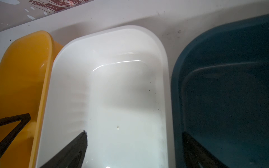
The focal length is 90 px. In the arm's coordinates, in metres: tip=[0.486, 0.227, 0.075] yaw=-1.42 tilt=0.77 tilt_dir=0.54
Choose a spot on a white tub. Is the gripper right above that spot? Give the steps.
White tub: pixel (116, 94)
Going straight down, the gripper lands at: (144, 126)
Gap right in the picture ≈ -0.048 m
Gap up in the picture ≈ 0.046 m
Picture right, in the arm's axes = (cos(yaw), sin(yaw)) = (cos(-1.42), sin(-1.42)) = (0.150, -0.989)
Picture up, in the arm's axes = (-sin(yaw), cos(yaw)) = (0.989, 0.150)
Move = gap right · picture right + gap up · picture up = -0.048 · (0.150, -0.989) + 0.046 · (0.989, 0.150) = (0.038, 0.054) m
Goal = tip + move = (0.486, 0.227) + (0.038, 0.054) = (0.524, 0.281) m
Distance to move = √(0.038² + 0.054²) = 0.066 m
Lined up (within 0.02 m)? 0.066 ≥ 0.02, so no
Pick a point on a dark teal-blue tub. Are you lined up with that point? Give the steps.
Dark teal-blue tub: pixel (225, 94)
Going straight down, the gripper lands at: (144, 126)
Gap right in the picture ≈ 0.105 m
Gap up in the picture ≈ 0.040 m
Picture right, in the arm's axes = (cos(yaw), sin(yaw)) = (cos(-1.42), sin(-1.42)) = (0.150, -0.989)
Picture up, in the arm's axes = (-sin(yaw), cos(yaw)) = (0.989, 0.150)
Move = gap right · picture right + gap up · picture up = 0.105 · (0.150, -0.989) + 0.040 · (0.989, 0.150) = (0.055, -0.098) m
Goal = tip + move = (0.486, 0.227) + (0.055, -0.098) = (0.541, 0.129) m
Distance to move = √(0.055² + (-0.098)²) = 0.112 m
Lined up (within 0.02 m)? 0.112 ≥ 0.02, so no
